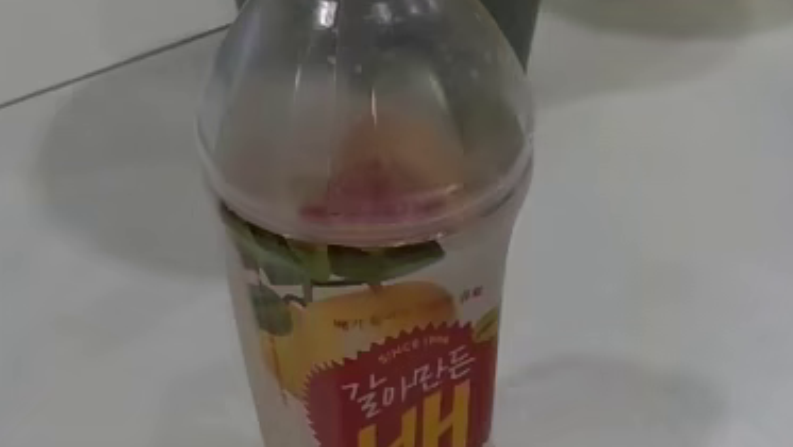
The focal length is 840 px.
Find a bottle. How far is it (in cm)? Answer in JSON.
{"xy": [366, 158], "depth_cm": 14.6}
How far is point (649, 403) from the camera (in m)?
0.302
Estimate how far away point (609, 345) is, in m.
0.322
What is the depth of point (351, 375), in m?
0.176
